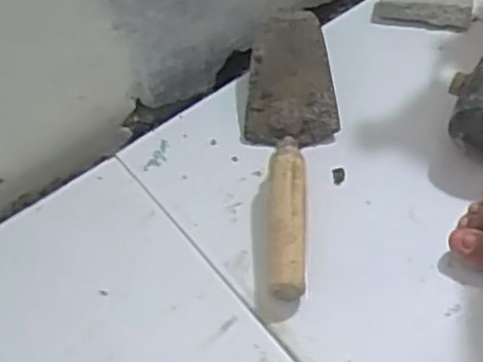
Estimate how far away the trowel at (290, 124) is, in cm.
64.2
